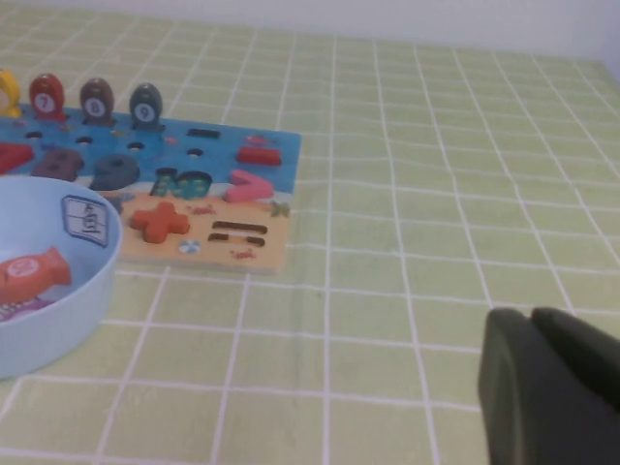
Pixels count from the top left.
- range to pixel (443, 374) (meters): 0.287
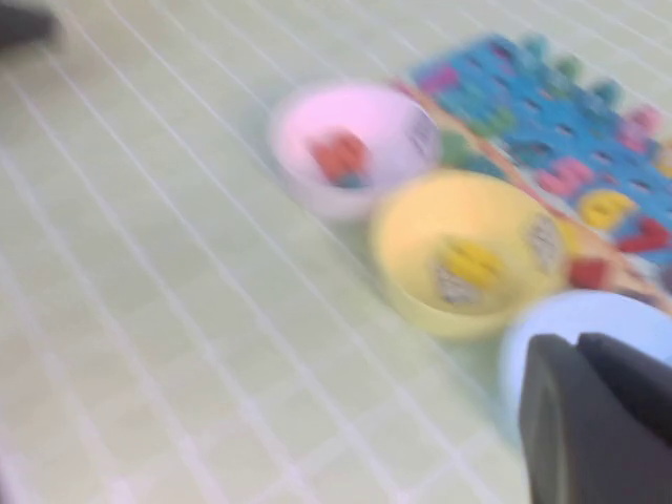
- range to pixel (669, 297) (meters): 0.426
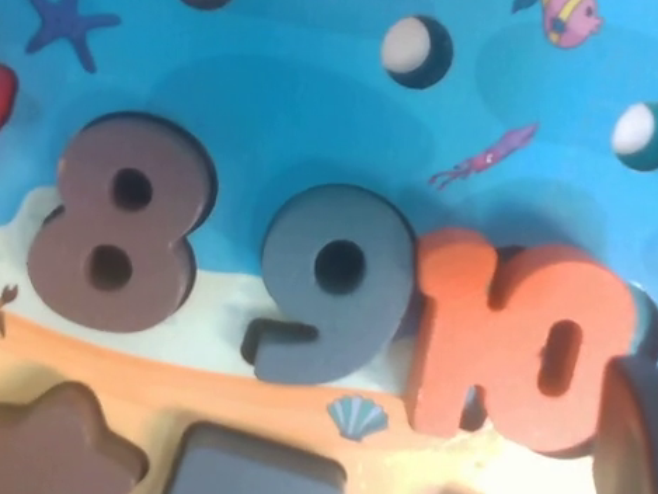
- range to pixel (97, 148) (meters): 0.150
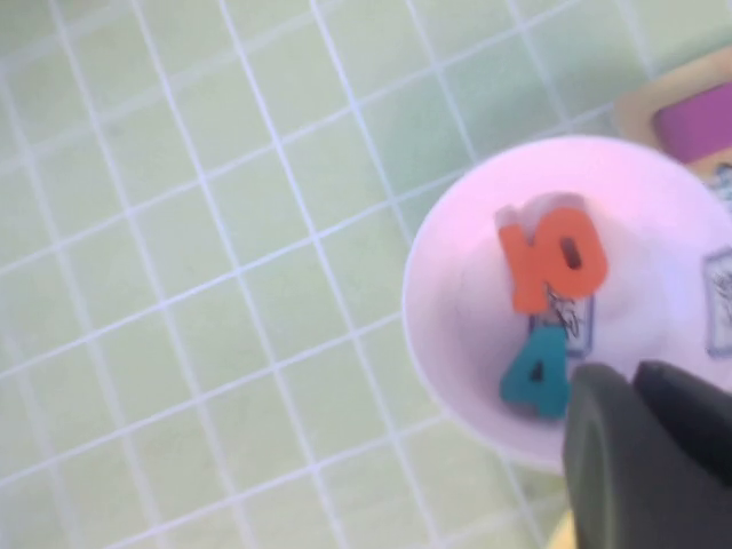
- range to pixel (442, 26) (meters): 0.336
